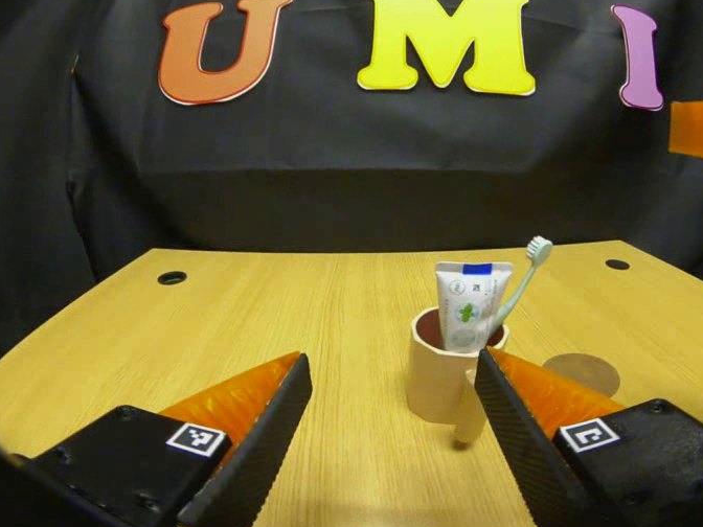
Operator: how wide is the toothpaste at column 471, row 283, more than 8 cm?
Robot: no
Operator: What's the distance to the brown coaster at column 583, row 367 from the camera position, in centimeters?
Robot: It's 27.4 cm away.
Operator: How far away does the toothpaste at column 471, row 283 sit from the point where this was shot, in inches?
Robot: It's roughly 7.1 in from the lens.
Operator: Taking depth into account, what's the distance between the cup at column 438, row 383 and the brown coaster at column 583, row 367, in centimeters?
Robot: Roughly 17.9 cm in a straight line.
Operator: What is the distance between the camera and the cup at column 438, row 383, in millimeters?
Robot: Estimated at 210 mm.
